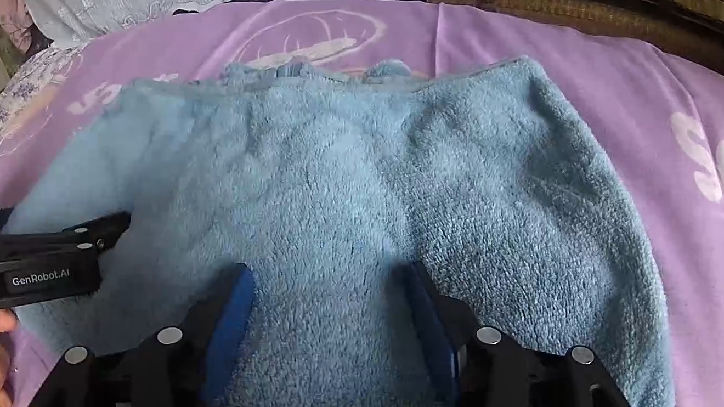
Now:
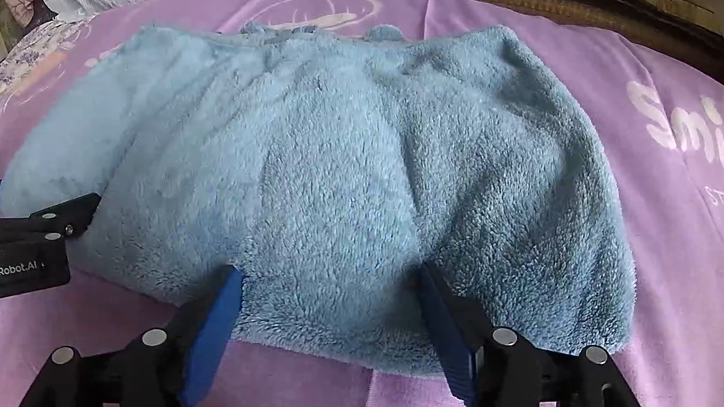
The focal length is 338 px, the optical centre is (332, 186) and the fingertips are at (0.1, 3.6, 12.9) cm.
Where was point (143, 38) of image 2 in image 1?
[124, 98]
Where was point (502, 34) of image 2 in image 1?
[529, 71]
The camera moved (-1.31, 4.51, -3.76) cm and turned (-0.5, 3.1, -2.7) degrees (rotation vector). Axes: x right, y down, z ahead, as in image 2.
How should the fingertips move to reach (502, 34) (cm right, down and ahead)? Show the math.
Match in image 1: (529, 71)
Lens distortion: too large to triangulate
Estimated depth ≈ 19.4 cm
Right of the camera ≈ 11.7 cm
Down from the camera ≈ -10.4 cm
Offset = (right, down, depth) − fingertips = (11.7, -10.4, 19.4) − (0.1, 3.6, 12.9) = (11.6, -14.0, 6.5) cm
Between the fingers? no
